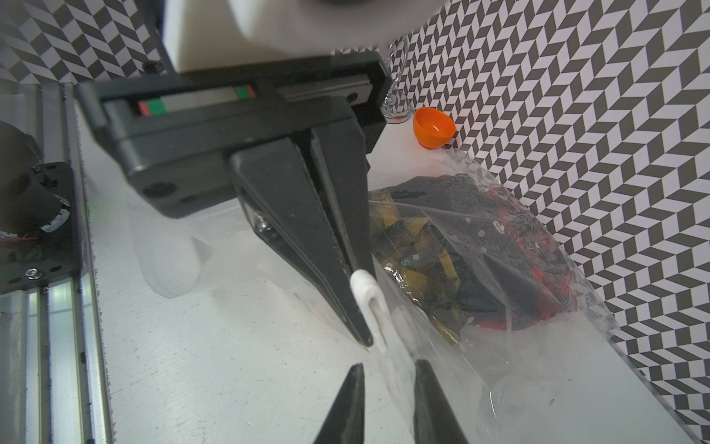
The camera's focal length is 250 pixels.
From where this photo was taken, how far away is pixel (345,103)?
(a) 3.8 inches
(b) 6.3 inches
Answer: a
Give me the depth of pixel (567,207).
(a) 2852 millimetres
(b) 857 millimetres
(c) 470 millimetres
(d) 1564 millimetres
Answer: c
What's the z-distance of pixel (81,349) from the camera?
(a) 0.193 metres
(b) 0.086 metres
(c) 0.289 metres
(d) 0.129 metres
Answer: c
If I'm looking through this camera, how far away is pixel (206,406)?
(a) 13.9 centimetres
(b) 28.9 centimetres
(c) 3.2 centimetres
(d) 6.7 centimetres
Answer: b
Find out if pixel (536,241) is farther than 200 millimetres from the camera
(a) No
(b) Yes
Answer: b
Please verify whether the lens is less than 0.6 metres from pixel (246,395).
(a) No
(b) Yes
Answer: b
